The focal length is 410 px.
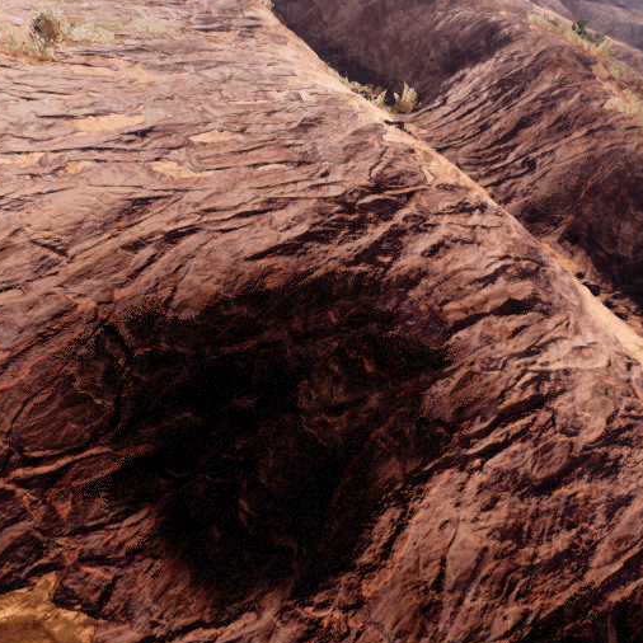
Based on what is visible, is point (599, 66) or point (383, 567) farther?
point (599, 66)

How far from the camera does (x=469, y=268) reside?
3.85m

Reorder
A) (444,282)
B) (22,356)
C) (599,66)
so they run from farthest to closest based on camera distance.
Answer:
(599,66)
(444,282)
(22,356)

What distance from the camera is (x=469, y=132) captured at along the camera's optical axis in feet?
27.3

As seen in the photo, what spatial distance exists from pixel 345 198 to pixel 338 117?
6.49ft

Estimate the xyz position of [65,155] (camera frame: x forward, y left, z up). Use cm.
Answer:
(424, 260, 171)

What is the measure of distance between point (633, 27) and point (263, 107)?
22172 millimetres

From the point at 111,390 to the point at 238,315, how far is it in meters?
1.11

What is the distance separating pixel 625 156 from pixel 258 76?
6644 millimetres

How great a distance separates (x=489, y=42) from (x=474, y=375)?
999cm

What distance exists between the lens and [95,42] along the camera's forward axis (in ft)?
19.4

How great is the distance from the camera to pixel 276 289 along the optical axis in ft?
12.0

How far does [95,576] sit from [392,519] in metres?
2.07

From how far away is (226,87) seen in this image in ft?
19.2

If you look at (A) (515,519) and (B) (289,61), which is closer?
(A) (515,519)

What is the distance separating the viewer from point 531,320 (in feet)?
12.0

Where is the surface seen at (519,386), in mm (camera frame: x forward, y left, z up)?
(3369, -1678, -542)

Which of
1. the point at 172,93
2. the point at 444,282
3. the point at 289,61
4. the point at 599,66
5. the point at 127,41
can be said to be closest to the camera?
the point at 444,282

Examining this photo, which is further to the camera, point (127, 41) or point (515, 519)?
point (127, 41)

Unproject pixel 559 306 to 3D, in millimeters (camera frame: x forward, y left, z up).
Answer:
(3883, -2376, 154)

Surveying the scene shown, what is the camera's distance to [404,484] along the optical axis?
130 inches

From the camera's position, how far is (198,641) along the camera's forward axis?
296 cm

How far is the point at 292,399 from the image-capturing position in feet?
11.6
